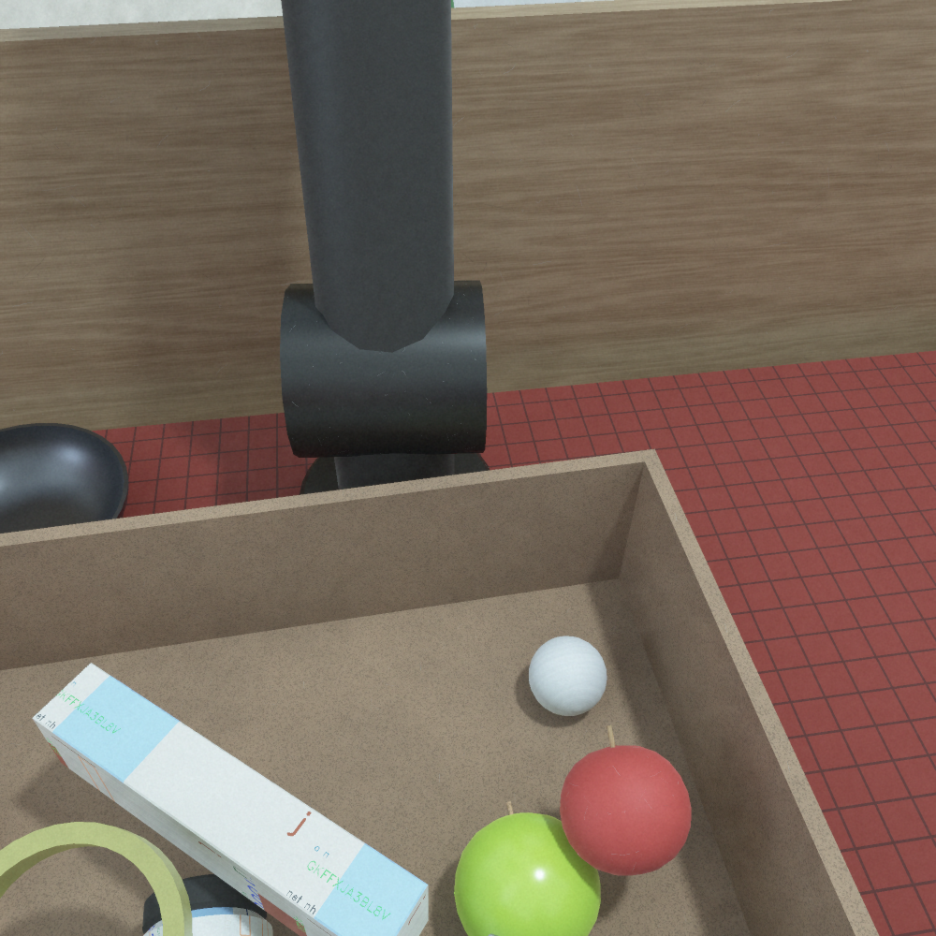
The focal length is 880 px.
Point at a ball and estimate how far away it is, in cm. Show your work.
Location: (567, 676)
Edges: (567, 636), (567, 715)
Apparent size = 715 − 636 = 79 px
Physical size ≈ 4.5 cm
Distance from the camera = focal length × physical size ÷ apparent size = 880 × 4.5 ÷ 79 = 50.1 cm
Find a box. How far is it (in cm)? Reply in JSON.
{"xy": [228, 814], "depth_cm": 39.0}
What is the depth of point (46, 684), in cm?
55.1
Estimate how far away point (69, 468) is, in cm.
66.1
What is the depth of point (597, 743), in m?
0.527
